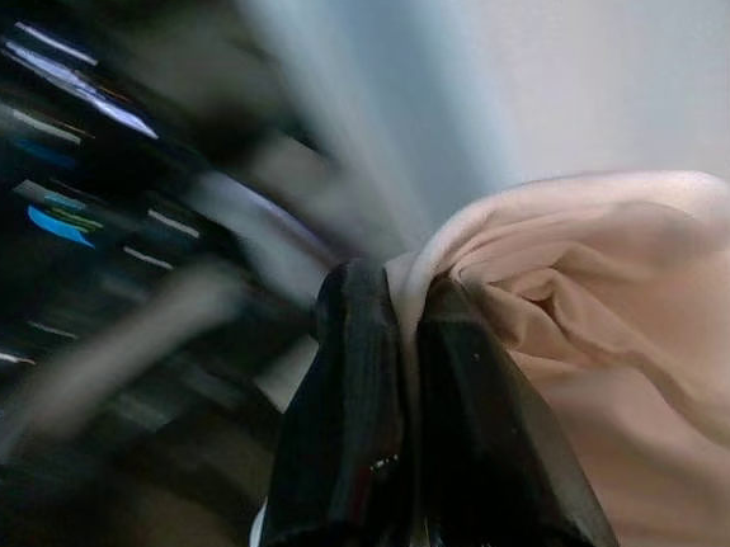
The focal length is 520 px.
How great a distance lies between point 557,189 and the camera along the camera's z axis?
3.60 inches

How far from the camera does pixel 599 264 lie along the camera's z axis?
9.8 cm

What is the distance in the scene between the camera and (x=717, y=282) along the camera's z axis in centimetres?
10.3

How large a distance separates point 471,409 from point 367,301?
22mm

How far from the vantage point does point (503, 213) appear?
0.089m

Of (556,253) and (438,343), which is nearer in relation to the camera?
(438,343)

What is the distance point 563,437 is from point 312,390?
0.032 meters

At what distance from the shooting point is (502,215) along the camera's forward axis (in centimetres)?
8.9

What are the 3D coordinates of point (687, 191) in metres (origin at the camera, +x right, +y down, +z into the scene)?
(0.062, -0.016, 0.099)

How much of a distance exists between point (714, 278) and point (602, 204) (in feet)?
0.100

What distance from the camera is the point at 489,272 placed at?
0.296 ft

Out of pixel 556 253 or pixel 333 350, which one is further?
pixel 556 253

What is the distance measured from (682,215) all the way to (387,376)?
0.073m

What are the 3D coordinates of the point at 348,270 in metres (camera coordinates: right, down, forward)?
(-0.003, 0.000, 0.086)

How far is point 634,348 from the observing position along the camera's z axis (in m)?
0.101

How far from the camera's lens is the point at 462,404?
62 mm

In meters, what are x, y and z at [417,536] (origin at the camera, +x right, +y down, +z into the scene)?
(0.007, 0.035, 0.069)

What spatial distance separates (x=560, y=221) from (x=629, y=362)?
0.106 feet

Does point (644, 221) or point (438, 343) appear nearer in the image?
point (438, 343)

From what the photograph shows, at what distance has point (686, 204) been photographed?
0.326 ft
